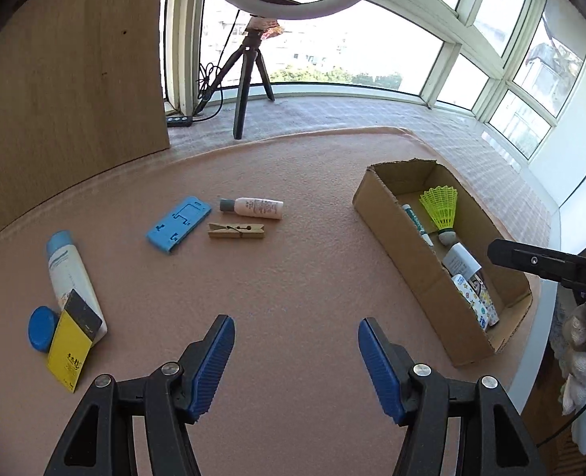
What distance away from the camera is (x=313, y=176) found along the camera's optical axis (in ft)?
1.149

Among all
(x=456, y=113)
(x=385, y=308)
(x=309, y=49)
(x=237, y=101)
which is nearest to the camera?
(x=385, y=308)

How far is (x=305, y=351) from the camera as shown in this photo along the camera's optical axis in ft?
0.672

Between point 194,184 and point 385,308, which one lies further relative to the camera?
point 194,184

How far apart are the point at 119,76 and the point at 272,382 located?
16.40 inches

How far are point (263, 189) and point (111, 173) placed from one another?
24.6cm

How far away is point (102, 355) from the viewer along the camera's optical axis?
161 millimetres

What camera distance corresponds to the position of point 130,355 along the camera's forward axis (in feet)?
0.556

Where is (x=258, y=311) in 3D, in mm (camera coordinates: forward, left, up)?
(221, 32, -68)

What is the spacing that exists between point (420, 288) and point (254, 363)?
190 mm

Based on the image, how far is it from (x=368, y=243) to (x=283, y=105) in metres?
0.382

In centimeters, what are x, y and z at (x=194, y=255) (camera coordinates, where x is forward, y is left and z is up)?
(24.3, 10.2, -1.8)

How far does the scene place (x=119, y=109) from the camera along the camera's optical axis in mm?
257

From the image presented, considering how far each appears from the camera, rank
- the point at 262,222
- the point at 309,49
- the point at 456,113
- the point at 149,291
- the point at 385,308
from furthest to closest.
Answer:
the point at 456,113, the point at 309,49, the point at 262,222, the point at 385,308, the point at 149,291

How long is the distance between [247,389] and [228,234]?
0.510 feet

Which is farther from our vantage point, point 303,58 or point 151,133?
point 303,58

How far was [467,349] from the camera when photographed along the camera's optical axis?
19.0 cm

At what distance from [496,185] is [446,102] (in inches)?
27.56

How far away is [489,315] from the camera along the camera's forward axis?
0.239 m

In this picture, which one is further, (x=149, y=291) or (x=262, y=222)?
(x=262, y=222)

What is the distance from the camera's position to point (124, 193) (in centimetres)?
27.6

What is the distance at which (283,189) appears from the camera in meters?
0.323

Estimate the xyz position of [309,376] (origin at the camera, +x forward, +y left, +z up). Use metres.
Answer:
(0.192, -0.015, -0.120)
